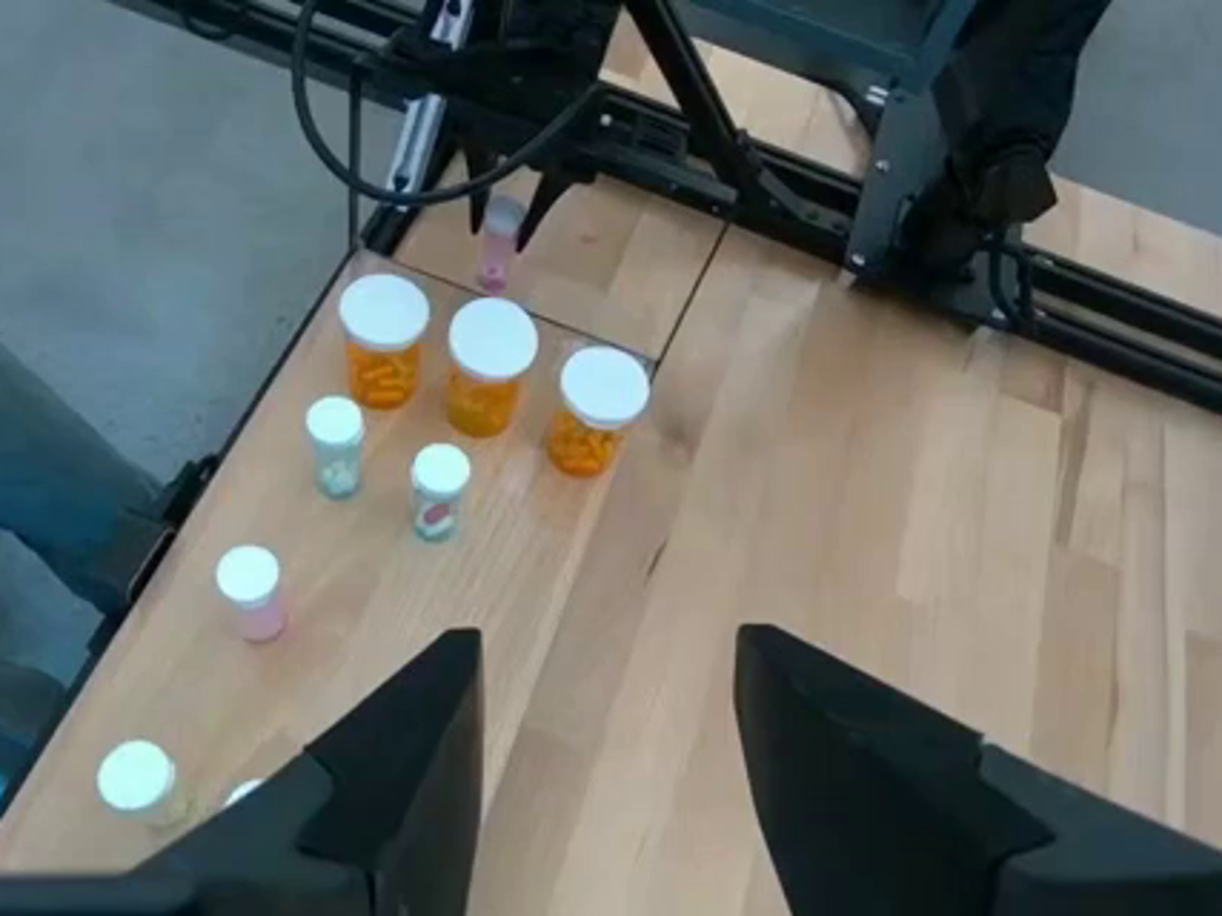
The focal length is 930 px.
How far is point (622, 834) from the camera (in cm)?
48.1
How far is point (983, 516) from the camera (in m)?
0.61
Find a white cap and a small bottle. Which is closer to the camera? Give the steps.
White cap: at (387, 301), depth ≈ 47.7 cm
Small bottle: at (247, 568), depth ≈ 40.5 cm
Depths: 40.5 < 47.7
Closer to the camera: small bottle
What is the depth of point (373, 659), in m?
0.46
